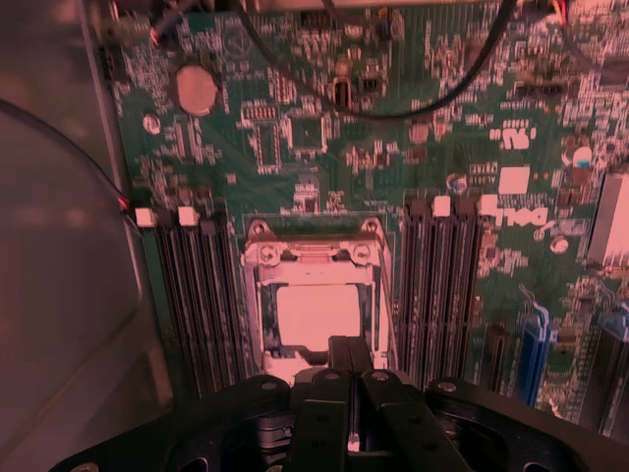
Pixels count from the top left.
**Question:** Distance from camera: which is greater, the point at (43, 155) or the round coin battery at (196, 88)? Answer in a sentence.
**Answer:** It's the round coin battery at (196, 88).

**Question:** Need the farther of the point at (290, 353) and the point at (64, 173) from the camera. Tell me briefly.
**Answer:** Looks like the point at (290, 353).

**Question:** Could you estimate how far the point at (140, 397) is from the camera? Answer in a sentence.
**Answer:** It's about 8.2 in away.

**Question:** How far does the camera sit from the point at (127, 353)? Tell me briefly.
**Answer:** Somewhere near 7.7 in.

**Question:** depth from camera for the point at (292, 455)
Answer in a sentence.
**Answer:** It's 2.8 in away.

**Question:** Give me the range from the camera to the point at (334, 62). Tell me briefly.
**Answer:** Looks like 6.7 in.

